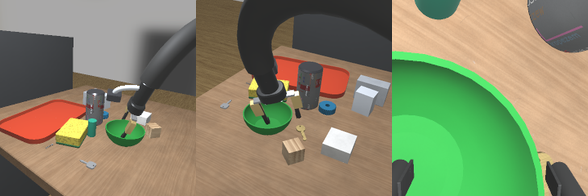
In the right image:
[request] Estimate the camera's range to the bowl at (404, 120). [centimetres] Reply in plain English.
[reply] The bowl at (404, 120) appears at a camera distance of 11.8 centimetres.
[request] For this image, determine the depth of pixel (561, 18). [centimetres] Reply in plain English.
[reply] The depth of pixel (561, 18) is 11.7 centimetres.
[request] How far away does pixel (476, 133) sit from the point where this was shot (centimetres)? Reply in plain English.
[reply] Pixel (476, 133) lies at roughly 12.0 centimetres from the camera.
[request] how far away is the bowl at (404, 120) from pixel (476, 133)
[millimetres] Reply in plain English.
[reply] The straight-line distance between pixel (476, 133) and the bowl at (404, 120) is 40 millimetres.
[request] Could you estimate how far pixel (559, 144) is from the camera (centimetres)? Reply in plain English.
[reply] The distance from the camera to pixel (559, 144) is 15.5 centimetres.
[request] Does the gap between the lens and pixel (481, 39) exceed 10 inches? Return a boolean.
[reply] false
